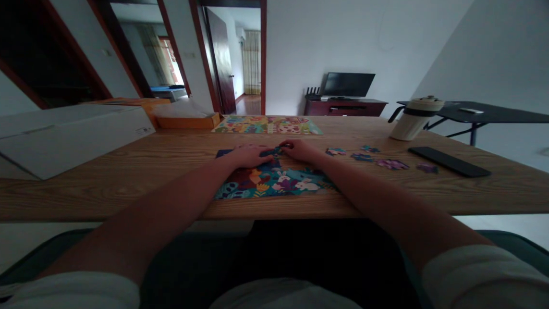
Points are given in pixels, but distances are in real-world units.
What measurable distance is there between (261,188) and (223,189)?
0.080m

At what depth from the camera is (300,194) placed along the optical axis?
31.8cm

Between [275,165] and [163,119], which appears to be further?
[163,119]

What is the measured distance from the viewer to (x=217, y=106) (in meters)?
2.676

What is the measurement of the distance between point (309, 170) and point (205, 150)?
0.321m

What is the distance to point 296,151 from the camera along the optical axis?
41.0cm

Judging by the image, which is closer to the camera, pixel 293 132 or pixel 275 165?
pixel 275 165

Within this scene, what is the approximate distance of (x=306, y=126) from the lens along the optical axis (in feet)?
2.339

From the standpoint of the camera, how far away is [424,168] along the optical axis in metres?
0.429

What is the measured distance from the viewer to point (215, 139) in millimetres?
541

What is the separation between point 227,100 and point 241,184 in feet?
10.678

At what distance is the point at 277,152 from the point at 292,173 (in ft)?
0.410

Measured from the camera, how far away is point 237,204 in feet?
0.922

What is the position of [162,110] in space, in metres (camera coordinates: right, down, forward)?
(-0.439, -0.227, 0.574)

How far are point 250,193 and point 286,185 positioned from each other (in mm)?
81

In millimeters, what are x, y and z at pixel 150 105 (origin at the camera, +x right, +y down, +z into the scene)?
(-487, -254, 573)

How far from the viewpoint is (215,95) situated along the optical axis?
2500 mm

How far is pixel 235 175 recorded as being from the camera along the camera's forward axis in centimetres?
36.3

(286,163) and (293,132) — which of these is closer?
(286,163)

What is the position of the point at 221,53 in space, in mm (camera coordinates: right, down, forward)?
(-898, -2277, 2499)

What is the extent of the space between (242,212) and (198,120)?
1.762 ft
